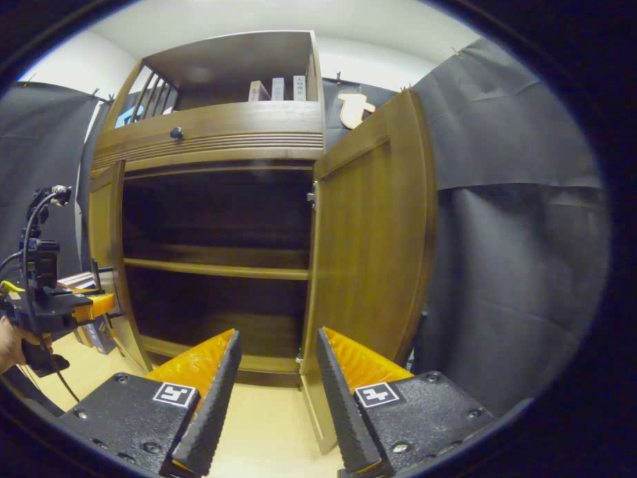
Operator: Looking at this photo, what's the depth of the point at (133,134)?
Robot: 115 mm
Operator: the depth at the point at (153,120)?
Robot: 116 mm
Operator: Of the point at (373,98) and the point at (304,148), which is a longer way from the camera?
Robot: the point at (373,98)
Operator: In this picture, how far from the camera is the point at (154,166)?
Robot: 118 mm
